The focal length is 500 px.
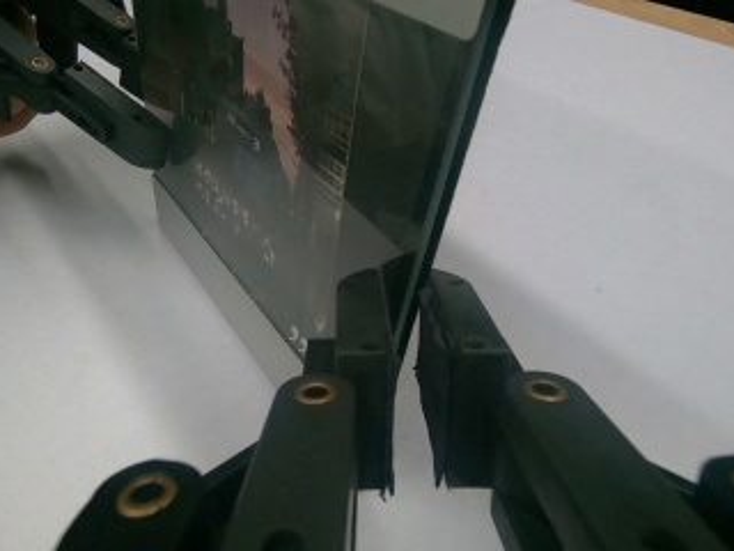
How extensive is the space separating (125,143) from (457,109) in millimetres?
155

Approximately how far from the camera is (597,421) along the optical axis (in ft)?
0.20

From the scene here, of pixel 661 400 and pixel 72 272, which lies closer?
pixel 661 400

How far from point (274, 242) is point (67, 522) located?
0.11 metres

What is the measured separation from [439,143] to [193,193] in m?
0.14

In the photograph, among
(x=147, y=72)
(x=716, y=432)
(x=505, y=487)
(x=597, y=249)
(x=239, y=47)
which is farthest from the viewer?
(x=597, y=249)

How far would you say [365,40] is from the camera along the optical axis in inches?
3.23

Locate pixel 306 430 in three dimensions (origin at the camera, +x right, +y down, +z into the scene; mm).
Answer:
(-8, 19, 62)

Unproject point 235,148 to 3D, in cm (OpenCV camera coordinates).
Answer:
(-4.0, -3.8, 15.0)

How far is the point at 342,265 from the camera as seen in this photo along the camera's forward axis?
0.11 m

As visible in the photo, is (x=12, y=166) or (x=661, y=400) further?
(x=12, y=166)

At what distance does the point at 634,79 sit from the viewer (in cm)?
31.2

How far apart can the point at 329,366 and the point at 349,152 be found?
40 millimetres

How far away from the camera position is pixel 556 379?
0.07 meters

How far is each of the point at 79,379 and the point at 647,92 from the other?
0.34m

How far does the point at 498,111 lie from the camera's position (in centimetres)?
29.3

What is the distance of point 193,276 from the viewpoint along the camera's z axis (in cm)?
21.5

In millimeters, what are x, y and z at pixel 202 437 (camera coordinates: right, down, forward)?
(-55, 54, 166)

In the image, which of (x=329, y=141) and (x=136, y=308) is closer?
(x=329, y=141)

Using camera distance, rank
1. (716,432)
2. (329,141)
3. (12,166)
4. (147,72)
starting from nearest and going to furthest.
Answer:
(329,141)
(716,432)
(147,72)
(12,166)

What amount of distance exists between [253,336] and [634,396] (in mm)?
135

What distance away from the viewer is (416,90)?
7.7 cm

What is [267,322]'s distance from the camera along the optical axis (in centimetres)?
17.0
